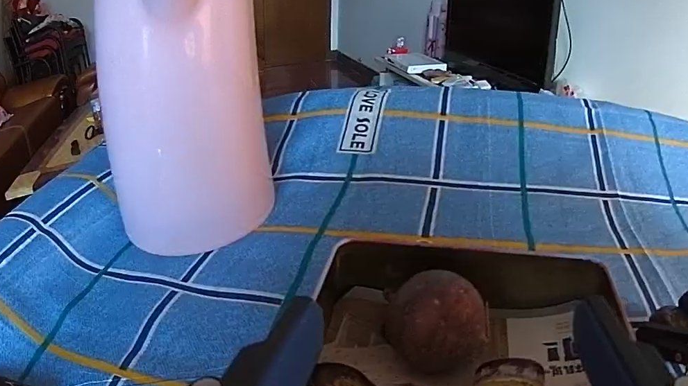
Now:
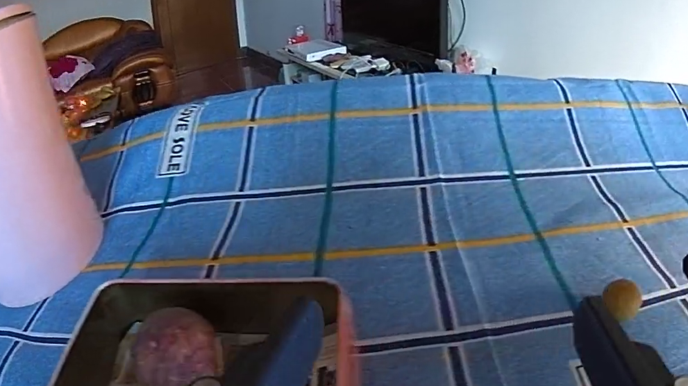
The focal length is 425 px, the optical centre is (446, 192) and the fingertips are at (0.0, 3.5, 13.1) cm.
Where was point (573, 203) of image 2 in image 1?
out of view
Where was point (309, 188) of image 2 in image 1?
[504, 185]
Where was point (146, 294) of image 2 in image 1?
[383, 257]
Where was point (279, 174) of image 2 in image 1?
[472, 168]
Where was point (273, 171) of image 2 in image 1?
[466, 165]
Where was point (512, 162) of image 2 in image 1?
[671, 189]
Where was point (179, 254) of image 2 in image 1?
[380, 227]
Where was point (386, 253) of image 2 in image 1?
[589, 251]
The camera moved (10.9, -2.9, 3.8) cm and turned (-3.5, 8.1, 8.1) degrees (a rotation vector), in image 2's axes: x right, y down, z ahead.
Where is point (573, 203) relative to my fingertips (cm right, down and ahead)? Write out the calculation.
Same point in image 1: out of view, so can't triangulate
Depth: about 34.4 cm
Right of the camera: about 10.6 cm
Down from the camera: about 0.9 cm
From the fingertips = (right, down, depth) - fingertips = (10.6, 0.9, 34.4) - (0.0, 3.5, 13.1) = (10.6, -2.6, 21.3) cm
Between the fingers? no
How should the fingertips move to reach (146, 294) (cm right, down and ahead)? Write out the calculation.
Same point in image 1: (383, 257)
Lens distortion: too large to triangulate
Depth: about 18.9 cm
Right of the camera: about -16.7 cm
Down from the camera: about 5.7 cm
From the fingertips = (right, down, depth) - fingertips = (-16.7, 5.7, 18.9) - (0.0, 3.5, 13.1) = (-16.7, 2.2, 5.8) cm
Between the fingers? no
